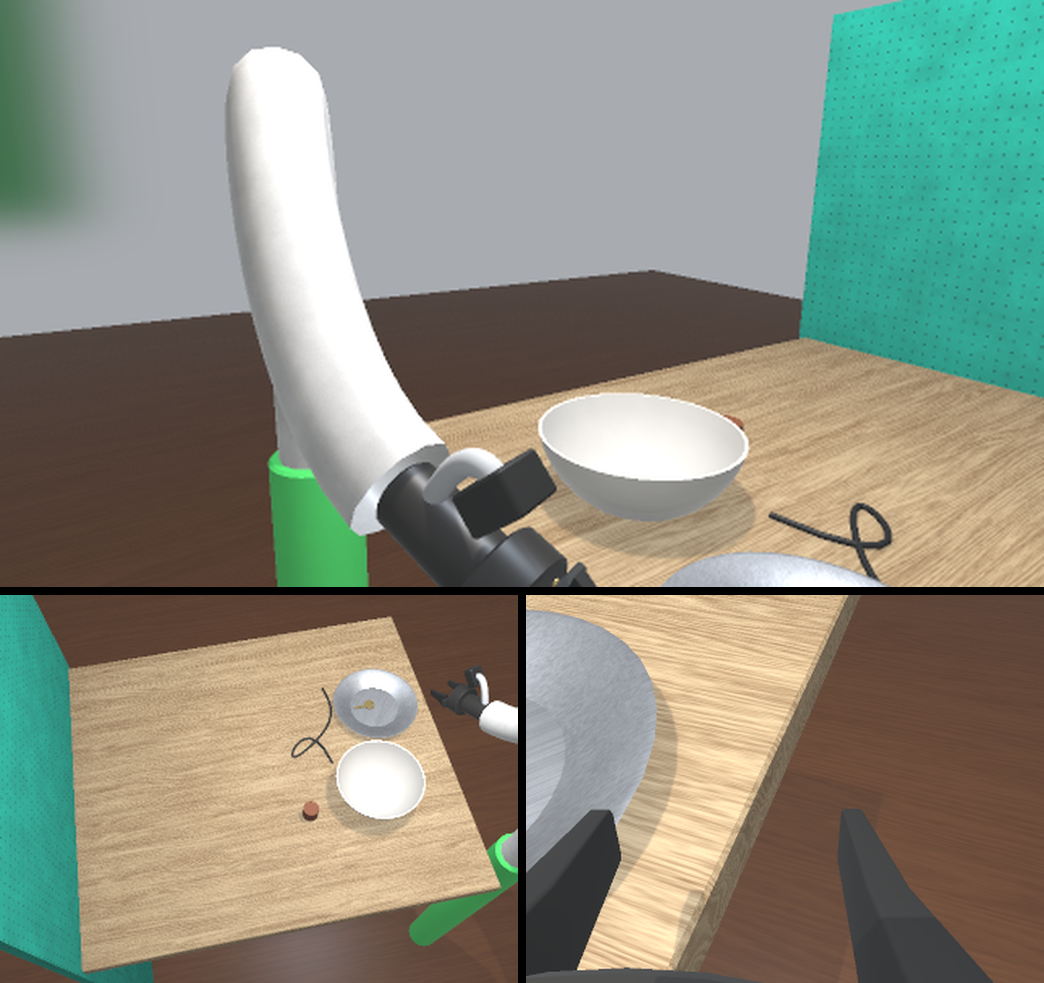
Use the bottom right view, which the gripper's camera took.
**Which sits closer to the camera, point 870,608 or point 993,921, in this frame?
(A) point 993,921
(B) point 870,608**
(A)

**Is point 656,649 more than 40 cm from where the picture was taken?
(A) Yes
(B) No**
(B)

**I need the depth offset of point 1020,728 relative to point 713,945, please.
(A) 16.7 cm
(B) 35.1 cm**
(B)

